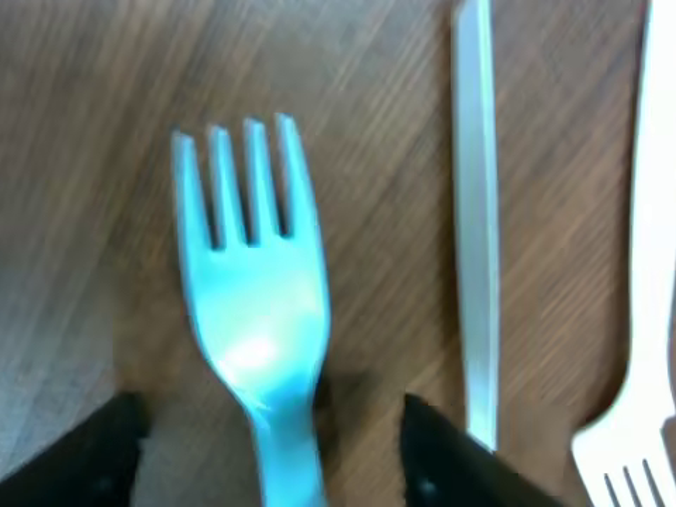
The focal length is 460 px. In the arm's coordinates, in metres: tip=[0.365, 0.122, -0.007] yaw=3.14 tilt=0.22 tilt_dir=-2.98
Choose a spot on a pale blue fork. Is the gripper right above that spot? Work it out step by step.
Pale blue fork: pixel (248, 304)
Spot straight below the gripper: (268, 416)
Offset right in the picture ≈ -0.004 m
Offset up in the picture ≈ 0.026 m
Picture right, in the arm's axes = (cos(yaw), sin(yaw)) = (cos(3.14), sin(3.14)) = (-1.000, 0.002)
Picture up, in the arm's axes = (-sin(yaw), cos(yaw)) = (-0.002, -1.000)
Move = offset right * picture right + offset up * picture up = -0.004 * (-1.000, 0.002) + 0.026 * (-0.002, -1.000) = (0.004, -0.026) m
New position = tip + move = (0.365, 0.122) + (0.004, -0.026) = (0.369, 0.096) m
Distance to move = sqrt(0.004^2 + (-0.026)^2) = 0.026 m
Lined up (within 0.02 m)? 0.026 >= 0.02, so no
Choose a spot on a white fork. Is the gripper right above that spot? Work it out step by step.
White fork: pixel (651, 282)
Spot straight below the gripper: (268, 416)
Offset right in the picture ≈ 0.098 m
Offset up in the picture ≈ 0.018 m
Picture right, in the arm's axes = (cos(yaw), sin(yaw)) = (cos(3.14), sin(3.14)) = (-1.000, 0.002)
Picture up, in the arm's axes = (-sin(yaw), cos(yaw)) = (-0.002, -1.000)
Move = offset right * picture right + offset up * picture up = 0.098 * (-1.000, 0.002) + 0.018 * (-0.002, -1.000) = (-0.098, -0.018) m
New position = tip + move = (0.365, 0.122) + (-0.098, -0.018) = (0.267, 0.104) m
Distance to move = sqrt((-0.098)^2 + (-0.018)^2) = 0.100 m
Lined up (within 0.02 m)? 0.100 >= 0.02, so no
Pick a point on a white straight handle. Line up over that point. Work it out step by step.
White straight handle: pixel (475, 211)
Spot straight below the gripper: (268, 416)
Offset right in the picture ≈ 0.045 m
Offset up in the picture ≈ 0.039 m
Picture right, in the arm's axes = (cos(yaw), sin(yaw)) = (cos(3.14), sin(3.14)) = (-1.000, 0.002)
Picture up, in the arm's axes = (-sin(yaw), cos(yaw)) = (-0.002, -1.000)
Move = offset right * picture right + offset up * picture up = 0.045 * (-1.000, 0.002) + 0.039 * (-0.002, -1.000) = (-0.045, -0.039) m
New position = tip + move = (0.365, 0.122) + (-0.045, -0.039) = (0.320, 0.083) m
Distance to move = sqrt((-0.045)^2 + (-0.039)^2) = 0.060 m
Already lined up (within 0.02 m)? 0.060 >= 0.02, so no
